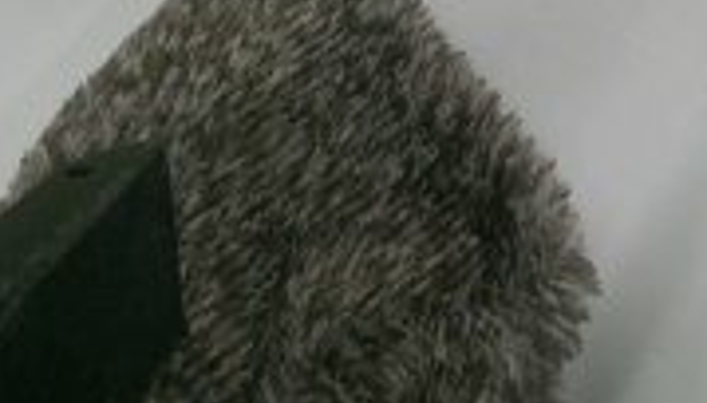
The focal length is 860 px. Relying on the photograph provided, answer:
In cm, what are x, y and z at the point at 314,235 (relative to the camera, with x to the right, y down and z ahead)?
(-0.6, 0.6, 15.2)

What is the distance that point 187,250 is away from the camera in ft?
0.46

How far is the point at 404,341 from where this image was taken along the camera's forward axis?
0.13m

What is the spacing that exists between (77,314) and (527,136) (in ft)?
0.30

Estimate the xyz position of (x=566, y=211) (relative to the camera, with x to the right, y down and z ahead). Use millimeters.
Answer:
(36, 2, 142)

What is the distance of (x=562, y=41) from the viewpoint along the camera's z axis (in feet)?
0.56

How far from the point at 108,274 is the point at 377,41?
88 mm

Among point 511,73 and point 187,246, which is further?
point 511,73

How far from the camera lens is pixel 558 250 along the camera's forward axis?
0.437ft

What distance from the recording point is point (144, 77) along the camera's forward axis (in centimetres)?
15.0

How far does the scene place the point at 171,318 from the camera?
9.7 cm

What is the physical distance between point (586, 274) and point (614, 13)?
67 mm

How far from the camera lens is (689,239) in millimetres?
156

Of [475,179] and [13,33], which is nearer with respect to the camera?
[475,179]

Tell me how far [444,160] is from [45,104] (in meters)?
0.08

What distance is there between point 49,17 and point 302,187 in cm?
7.1

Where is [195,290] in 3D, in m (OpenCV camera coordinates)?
(-0.024, 0.014, 0.140)

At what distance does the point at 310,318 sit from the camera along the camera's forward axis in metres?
0.14

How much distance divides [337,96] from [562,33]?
0.05 m

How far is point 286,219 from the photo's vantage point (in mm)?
152
